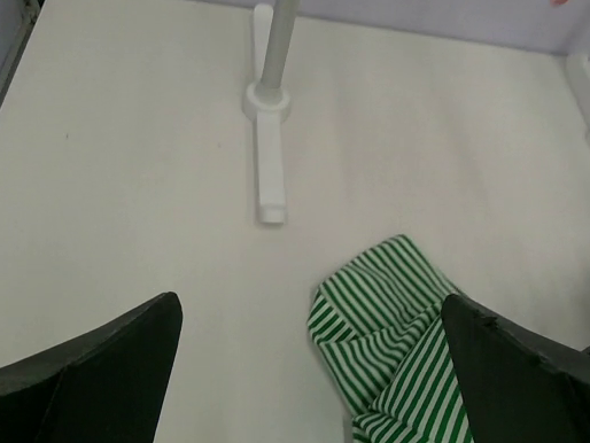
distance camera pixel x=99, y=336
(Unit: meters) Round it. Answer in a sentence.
Looking through the camera, pixel x=99, y=336 is about 0.10m away.
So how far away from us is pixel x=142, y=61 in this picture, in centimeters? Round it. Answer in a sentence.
Measured from the camera, pixel x=142, y=61 is 61cm away.
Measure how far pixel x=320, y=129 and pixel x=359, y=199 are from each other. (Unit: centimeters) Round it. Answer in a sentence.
Going straight from pixel x=320, y=129 to pixel x=359, y=199 covers 12cm.
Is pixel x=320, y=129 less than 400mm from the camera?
no
